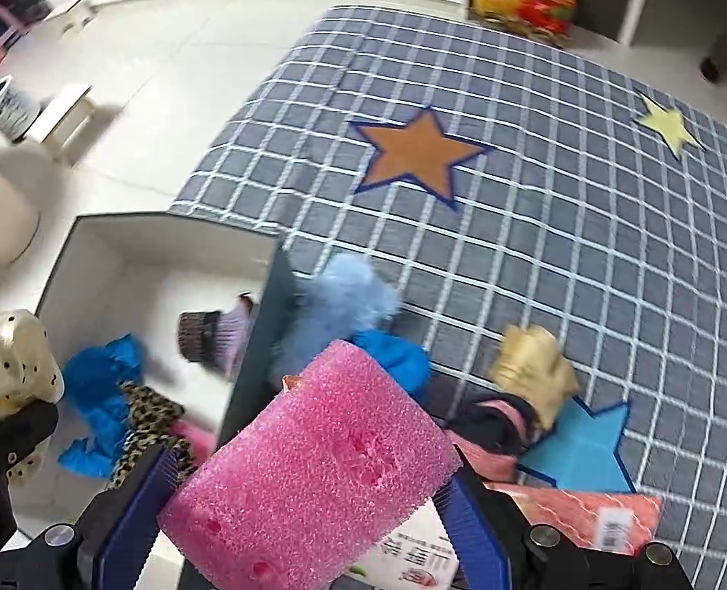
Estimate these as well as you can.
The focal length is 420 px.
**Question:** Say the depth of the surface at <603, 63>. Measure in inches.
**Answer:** 49.8in

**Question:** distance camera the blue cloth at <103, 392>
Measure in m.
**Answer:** 0.325m

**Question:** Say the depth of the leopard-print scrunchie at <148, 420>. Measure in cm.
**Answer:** 29.9cm

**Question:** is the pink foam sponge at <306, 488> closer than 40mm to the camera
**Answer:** Nope

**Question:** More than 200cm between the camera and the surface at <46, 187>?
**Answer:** Nope

